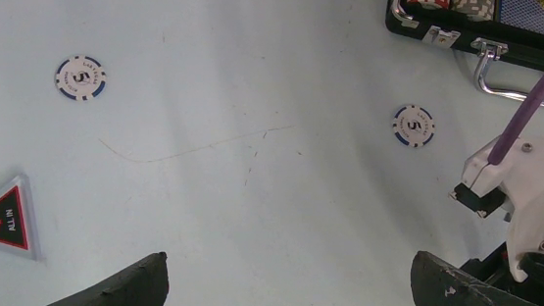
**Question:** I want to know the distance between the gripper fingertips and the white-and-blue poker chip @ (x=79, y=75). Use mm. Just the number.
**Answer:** 307

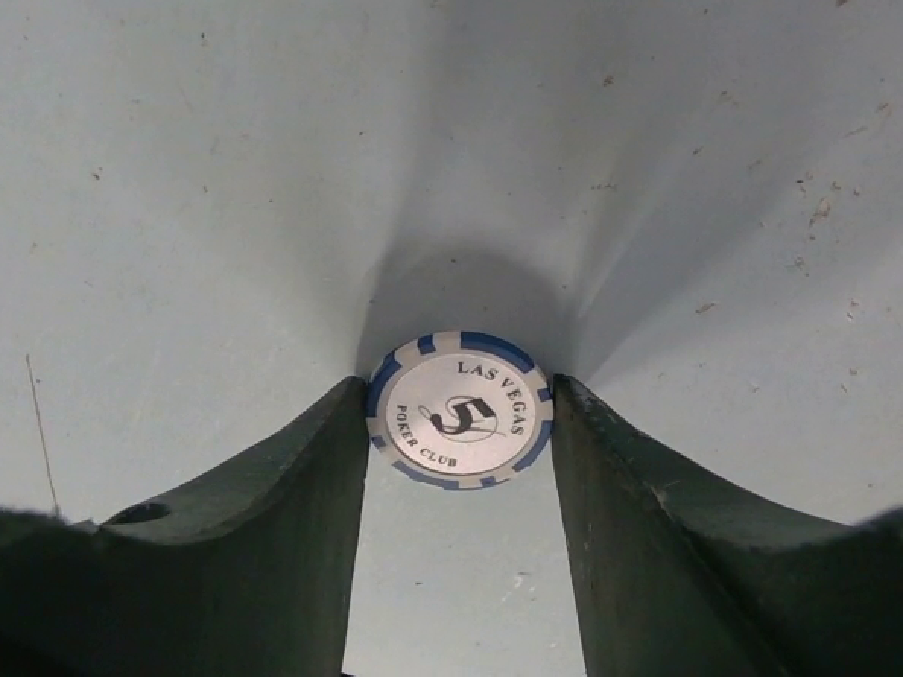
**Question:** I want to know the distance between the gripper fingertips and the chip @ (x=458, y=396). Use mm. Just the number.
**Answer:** 12

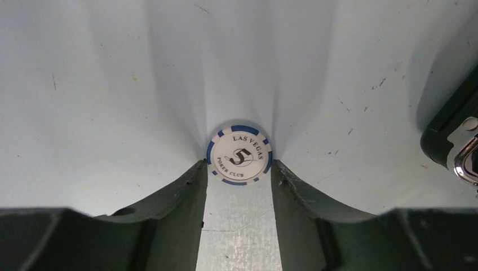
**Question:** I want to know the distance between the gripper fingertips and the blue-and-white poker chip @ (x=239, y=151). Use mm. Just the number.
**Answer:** 11

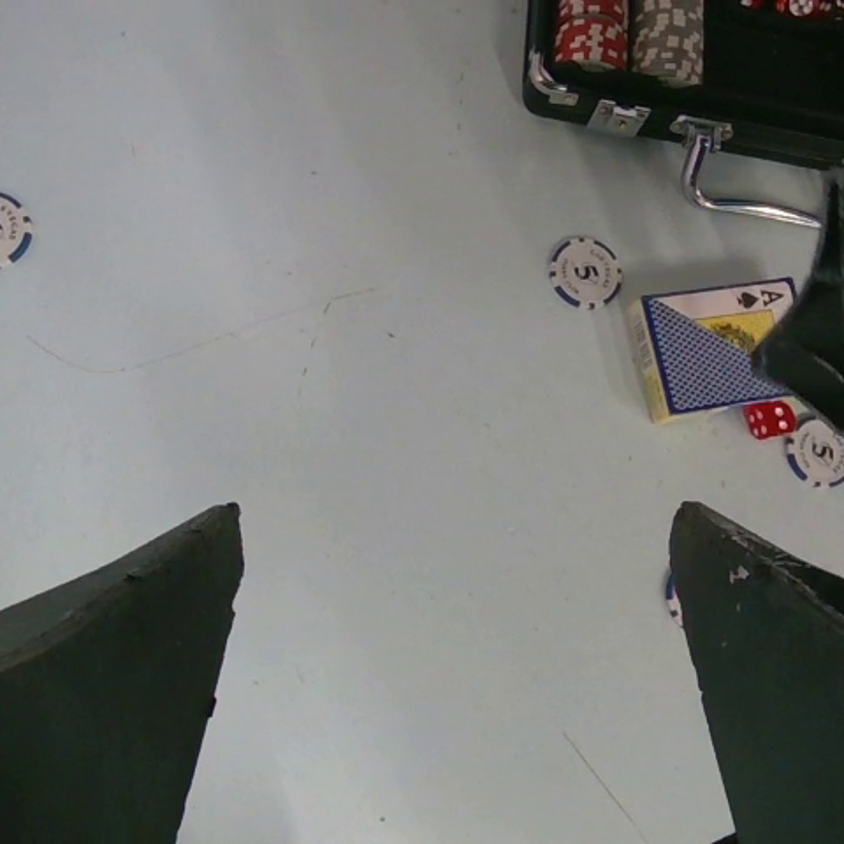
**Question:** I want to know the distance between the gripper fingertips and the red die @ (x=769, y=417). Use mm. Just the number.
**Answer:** 307

